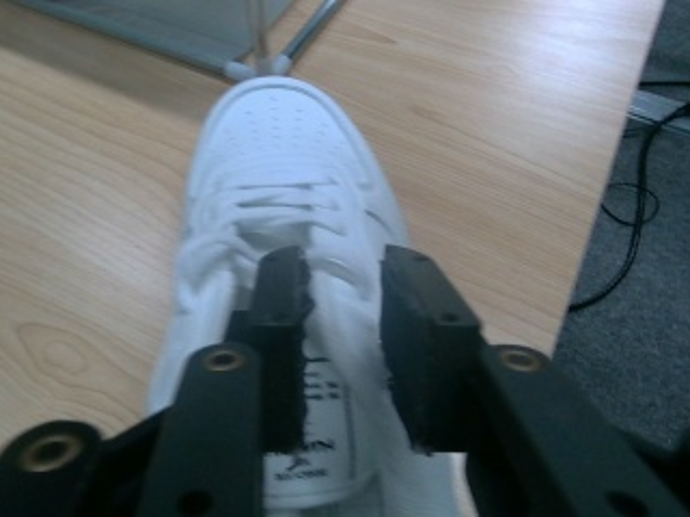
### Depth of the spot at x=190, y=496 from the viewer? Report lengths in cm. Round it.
5 cm

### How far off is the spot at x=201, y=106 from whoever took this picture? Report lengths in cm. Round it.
30 cm

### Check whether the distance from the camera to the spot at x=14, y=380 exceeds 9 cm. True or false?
true

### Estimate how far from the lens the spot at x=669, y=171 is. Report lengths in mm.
1075 mm

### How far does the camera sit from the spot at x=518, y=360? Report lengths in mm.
73 mm

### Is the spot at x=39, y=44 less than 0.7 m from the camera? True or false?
true

